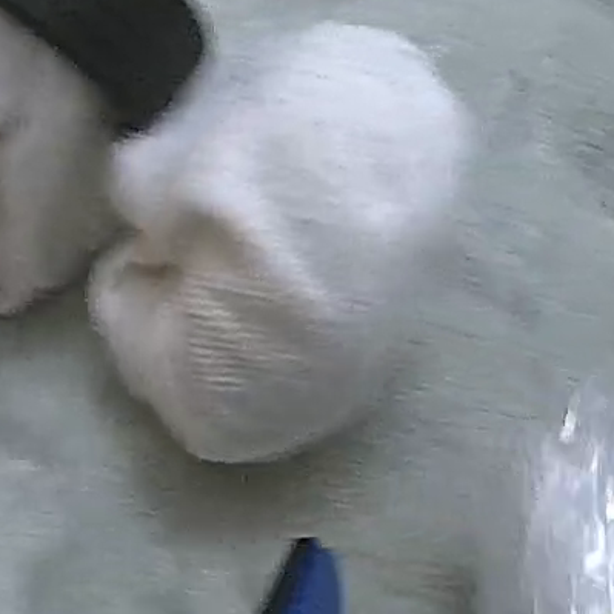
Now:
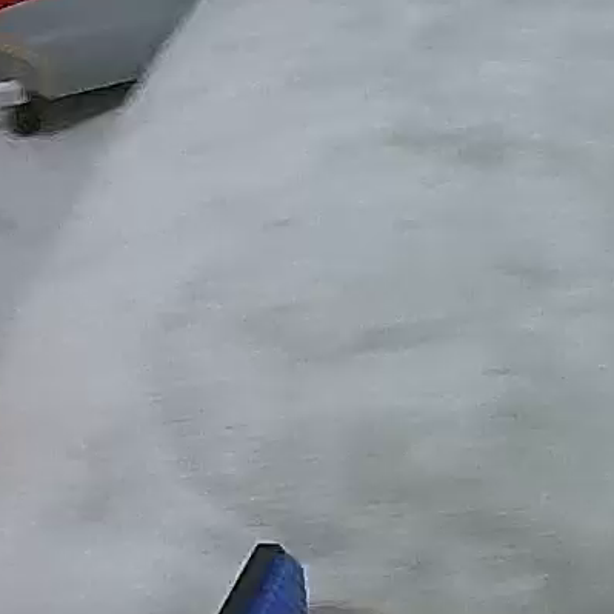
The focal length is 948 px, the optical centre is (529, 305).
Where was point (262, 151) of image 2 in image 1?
out of view
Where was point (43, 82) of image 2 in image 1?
out of view
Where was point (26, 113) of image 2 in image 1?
out of view
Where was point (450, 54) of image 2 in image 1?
out of view
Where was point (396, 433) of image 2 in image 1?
out of view
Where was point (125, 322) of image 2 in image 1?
out of view
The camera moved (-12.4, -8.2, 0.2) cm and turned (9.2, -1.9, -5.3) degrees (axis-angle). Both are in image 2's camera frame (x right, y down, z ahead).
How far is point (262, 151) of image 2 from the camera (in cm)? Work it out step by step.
Match in image 1: out of view, so can't triangulate
Estimated depth ≈ 34.6 cm
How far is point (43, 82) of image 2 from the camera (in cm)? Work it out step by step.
Match in image 1: out of view, so can't triangulate
Estimated depth ≈ 111.6 cm
